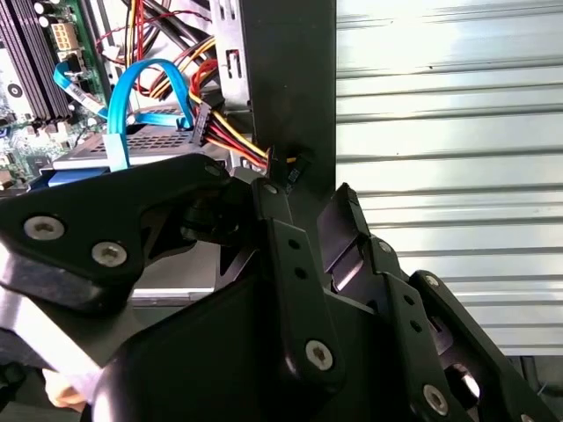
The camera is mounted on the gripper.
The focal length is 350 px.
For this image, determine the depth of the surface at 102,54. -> Approximately 29.2 cm.
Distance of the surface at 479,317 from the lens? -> The surface at 479,317 sits about 44.1 cm away.
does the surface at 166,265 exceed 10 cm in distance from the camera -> yes
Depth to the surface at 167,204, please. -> About 9.2 cm.
